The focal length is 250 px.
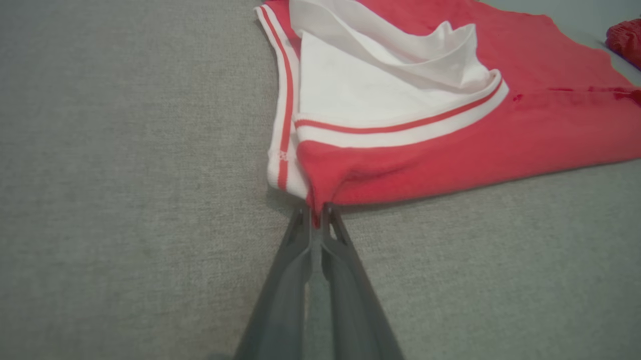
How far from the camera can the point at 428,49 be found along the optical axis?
156mm

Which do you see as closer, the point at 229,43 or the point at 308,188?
the point at 308,188

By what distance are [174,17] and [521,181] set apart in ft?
0.85

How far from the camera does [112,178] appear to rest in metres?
0.10

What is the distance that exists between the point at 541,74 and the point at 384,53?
0.510 ft

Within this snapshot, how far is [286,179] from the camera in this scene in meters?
0.11

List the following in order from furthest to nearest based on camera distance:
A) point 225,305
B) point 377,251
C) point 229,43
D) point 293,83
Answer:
point 229,43
point 293,83
point 377,251
point 225,305

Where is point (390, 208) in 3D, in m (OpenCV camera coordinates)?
(0.035, 0.009, 0.123)

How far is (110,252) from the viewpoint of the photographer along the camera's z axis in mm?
89

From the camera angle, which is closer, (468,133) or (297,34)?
(468,133)

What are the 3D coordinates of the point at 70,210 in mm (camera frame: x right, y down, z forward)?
(-99, 8, 92)

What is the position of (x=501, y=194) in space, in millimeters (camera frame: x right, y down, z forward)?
(106, 2, 142)

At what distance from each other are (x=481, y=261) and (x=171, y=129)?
16.8cm

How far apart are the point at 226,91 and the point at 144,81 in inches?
1.74

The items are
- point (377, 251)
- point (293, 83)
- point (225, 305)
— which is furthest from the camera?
point (293, 83)

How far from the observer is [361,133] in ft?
0.41

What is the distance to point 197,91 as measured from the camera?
134 millimetres

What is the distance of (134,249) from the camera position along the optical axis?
0.09 meters

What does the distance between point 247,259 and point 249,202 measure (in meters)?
0.03

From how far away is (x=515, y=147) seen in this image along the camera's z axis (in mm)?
151

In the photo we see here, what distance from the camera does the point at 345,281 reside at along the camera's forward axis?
6.9cm

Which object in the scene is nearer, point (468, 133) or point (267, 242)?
point (267, 242)

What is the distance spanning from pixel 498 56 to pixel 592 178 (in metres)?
0.12
